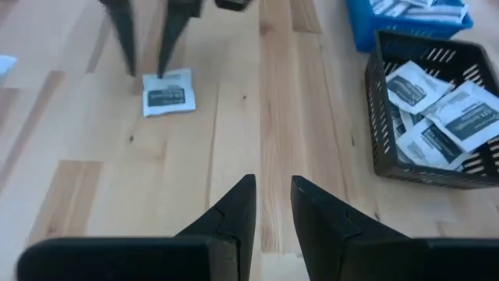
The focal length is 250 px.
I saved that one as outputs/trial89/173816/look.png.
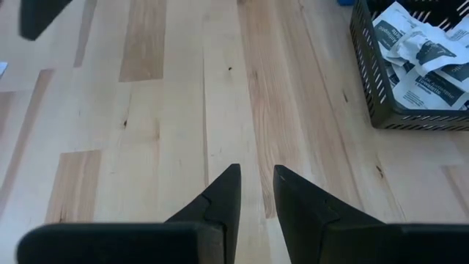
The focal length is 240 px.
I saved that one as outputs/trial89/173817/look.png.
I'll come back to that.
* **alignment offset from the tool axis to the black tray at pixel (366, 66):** 107 mm to the right and 38 mm up
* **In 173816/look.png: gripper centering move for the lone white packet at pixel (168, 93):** 95 mm to the left and 12 mm up
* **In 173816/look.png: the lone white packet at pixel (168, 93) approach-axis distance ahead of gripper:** 163 mm
